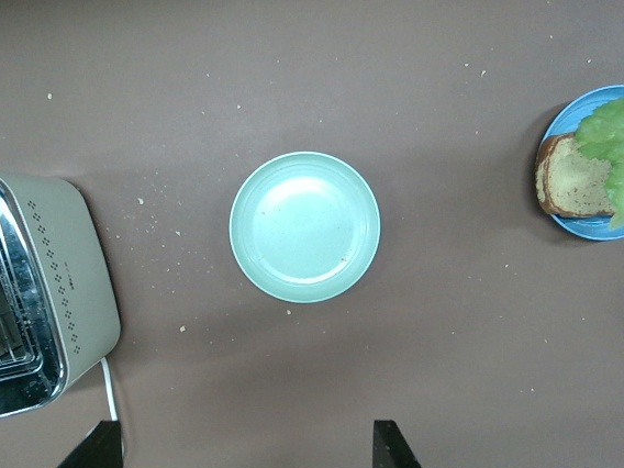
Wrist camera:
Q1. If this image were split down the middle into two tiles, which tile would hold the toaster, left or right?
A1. Left

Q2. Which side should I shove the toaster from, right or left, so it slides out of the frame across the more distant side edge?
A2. Left

